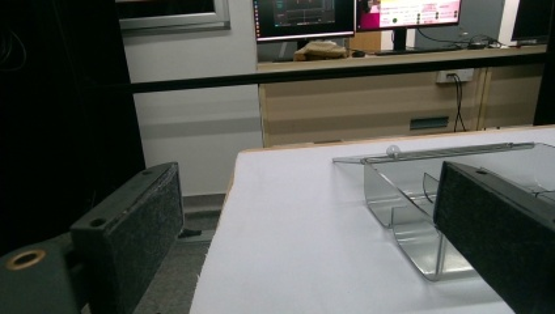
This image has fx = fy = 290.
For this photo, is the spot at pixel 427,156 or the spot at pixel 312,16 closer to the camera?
The spot at pixel 427,156.
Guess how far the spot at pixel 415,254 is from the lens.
19.0 cm.
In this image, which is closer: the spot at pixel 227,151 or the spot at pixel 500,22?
The spot at pixel 227,151.
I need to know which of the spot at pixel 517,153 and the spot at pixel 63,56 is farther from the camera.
The spot at pixel 63,56.
